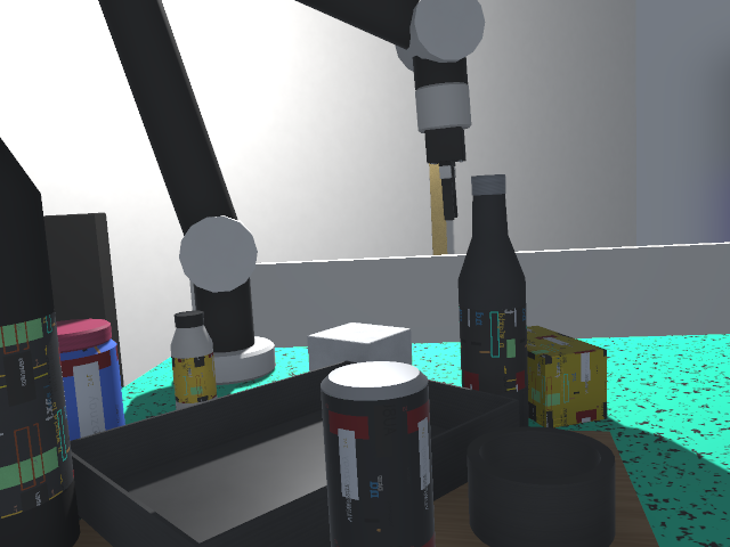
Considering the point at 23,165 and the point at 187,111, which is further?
the point at 23,165

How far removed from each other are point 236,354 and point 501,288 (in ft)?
1.209

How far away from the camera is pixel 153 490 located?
1.618 ft

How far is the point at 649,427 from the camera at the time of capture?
1.884 feet

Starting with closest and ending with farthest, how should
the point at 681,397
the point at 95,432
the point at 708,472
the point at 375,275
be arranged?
the point at 708,472
the point at 95,432
the point at 681,397
the point at 375,275

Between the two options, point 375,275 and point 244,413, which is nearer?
point 244,413

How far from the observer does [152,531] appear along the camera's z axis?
36.9 cm

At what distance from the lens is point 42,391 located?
400 mm

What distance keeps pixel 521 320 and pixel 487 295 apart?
0.133 feet

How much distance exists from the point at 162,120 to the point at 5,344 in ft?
1.435

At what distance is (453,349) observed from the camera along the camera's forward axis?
0.893m

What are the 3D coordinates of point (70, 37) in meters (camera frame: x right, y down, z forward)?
(-1.152, -0.924, 2.503)

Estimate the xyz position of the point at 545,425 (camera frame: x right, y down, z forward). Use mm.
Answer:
(165, 139, 584)

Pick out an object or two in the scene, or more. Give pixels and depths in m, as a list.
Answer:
- tray [249,466]: 0.528 m
- bottle [493,301]: 0.553 m

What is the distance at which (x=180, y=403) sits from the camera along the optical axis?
0.671m

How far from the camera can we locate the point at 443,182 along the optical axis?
2.742 feet

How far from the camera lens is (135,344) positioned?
8.978 ft

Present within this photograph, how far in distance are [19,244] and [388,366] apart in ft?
0.773
